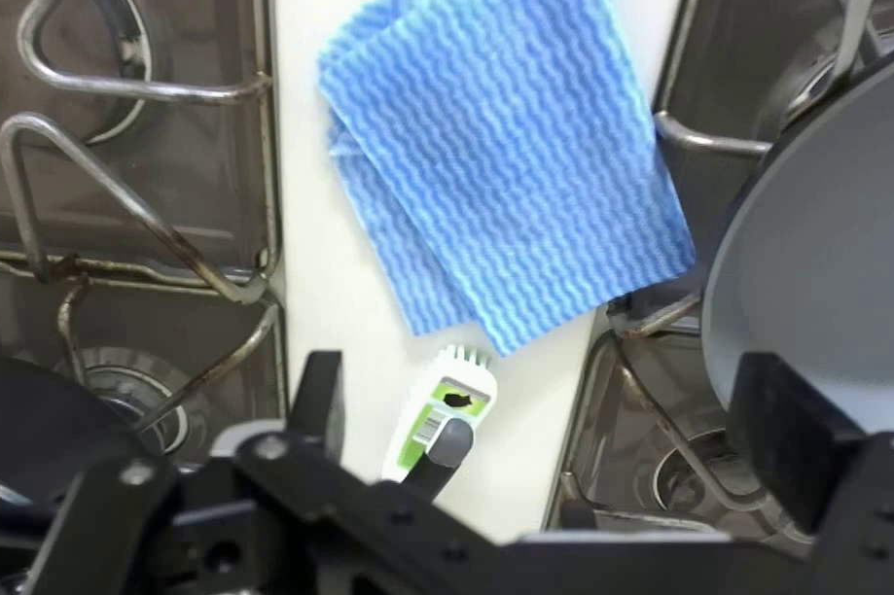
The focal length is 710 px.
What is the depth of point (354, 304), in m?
0.382
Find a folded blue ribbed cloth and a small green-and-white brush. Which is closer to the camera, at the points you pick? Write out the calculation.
Folded blue ribbed cloth: at (510, 163), depth: about 33.1 cm
Small green-and-white brush: at (438, 413), depth: about 37.4 cm
Comparison: 33.1 < 37.4
Closer: folded blue ribbed cloth
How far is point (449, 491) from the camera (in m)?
0.447
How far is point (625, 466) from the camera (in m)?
0.427
